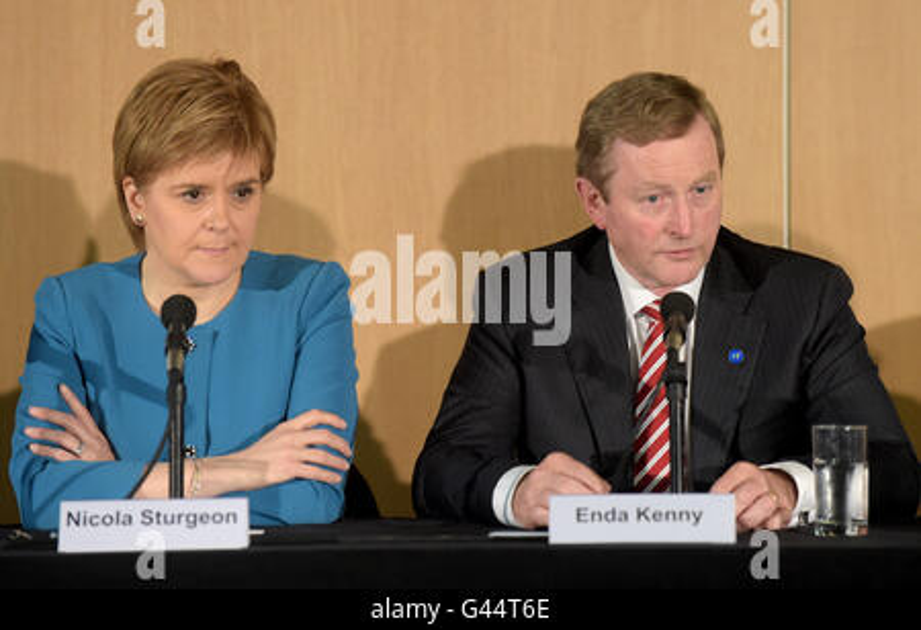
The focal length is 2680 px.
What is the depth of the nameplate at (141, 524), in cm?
397.5
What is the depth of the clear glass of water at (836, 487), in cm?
433.6
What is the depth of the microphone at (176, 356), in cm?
424.2
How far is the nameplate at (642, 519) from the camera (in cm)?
401.2
